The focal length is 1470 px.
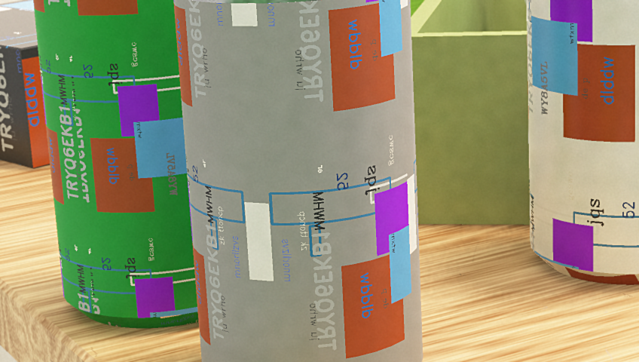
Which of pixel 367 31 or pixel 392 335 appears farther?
pixel 392 335

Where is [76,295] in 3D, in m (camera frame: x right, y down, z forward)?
(-0.081, 0.038, 0.492)

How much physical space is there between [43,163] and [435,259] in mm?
242

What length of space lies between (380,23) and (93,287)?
0.150 metres

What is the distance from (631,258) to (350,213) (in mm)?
138

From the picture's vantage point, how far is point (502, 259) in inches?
21.21

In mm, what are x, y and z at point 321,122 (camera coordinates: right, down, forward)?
(1, -15, 390)

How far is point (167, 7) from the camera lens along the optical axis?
457 mm

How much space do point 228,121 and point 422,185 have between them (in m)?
0.197

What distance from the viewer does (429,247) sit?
556 mm

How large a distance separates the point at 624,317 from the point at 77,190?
18.2 cm

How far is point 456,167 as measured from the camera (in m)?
0.575

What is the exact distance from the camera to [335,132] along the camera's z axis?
39.1cm

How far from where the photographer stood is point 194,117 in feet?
1.328

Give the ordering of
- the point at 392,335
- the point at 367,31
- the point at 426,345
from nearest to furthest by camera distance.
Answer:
the point at 367,31
the point at 392,335
the point at 426,345

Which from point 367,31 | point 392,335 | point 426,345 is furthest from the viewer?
point 426,345

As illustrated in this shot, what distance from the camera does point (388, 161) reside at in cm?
40.3

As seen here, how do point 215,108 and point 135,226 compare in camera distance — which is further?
point 135,226

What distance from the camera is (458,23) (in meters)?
0.722

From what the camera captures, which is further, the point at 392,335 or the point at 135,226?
the point at 135,226

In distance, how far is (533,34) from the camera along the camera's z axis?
503mm

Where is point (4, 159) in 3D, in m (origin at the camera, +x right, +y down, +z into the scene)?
(-0.154, -0.010, 0.720)

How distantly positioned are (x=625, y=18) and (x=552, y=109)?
0.042 m
